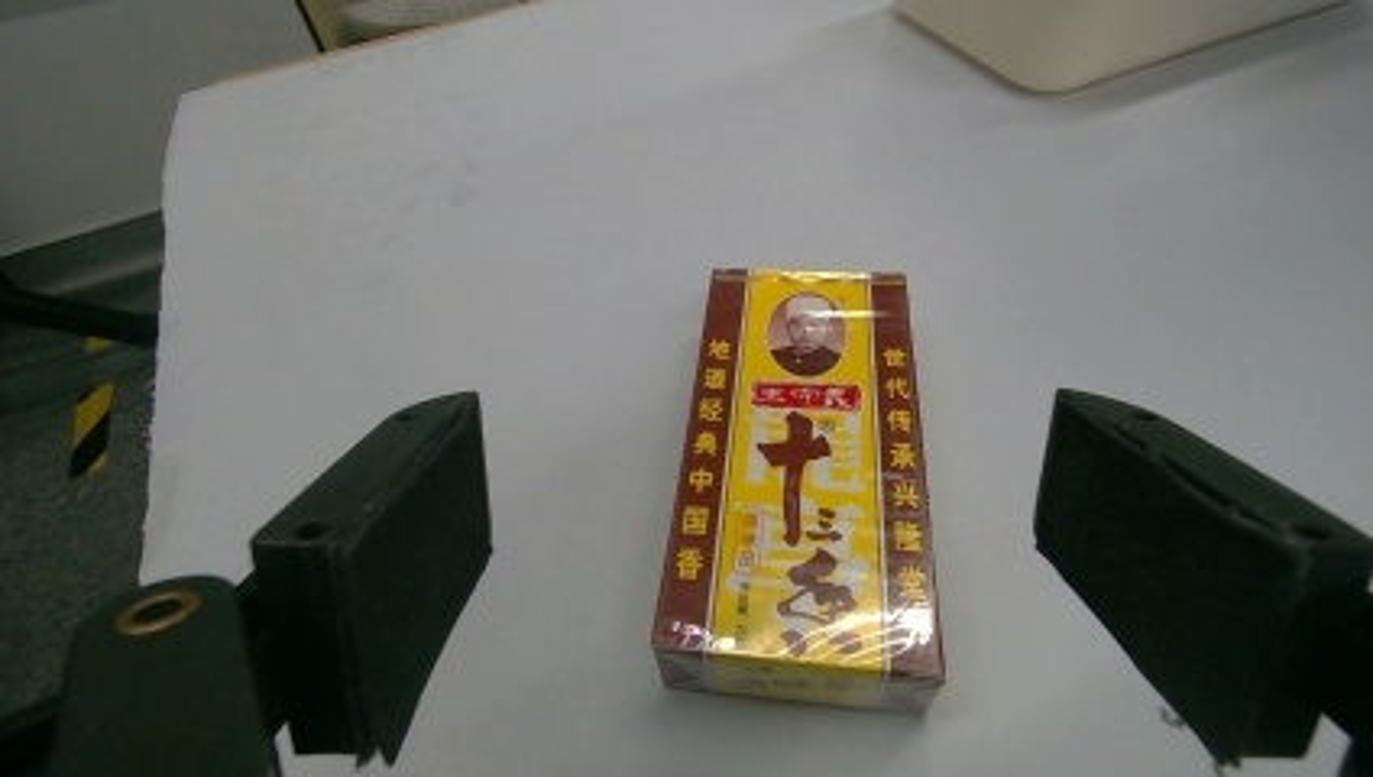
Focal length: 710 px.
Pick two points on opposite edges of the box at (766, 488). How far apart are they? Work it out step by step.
Real size ~ 5.7 cm
Opposite edges: (679, 486), (925, 493)
Size in pixels = sqrt((925 - 679)**2 + (493 - 486)**2) = 246 px
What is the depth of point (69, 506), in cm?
99.3
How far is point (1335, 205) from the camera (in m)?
0.252
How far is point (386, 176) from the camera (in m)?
0.313
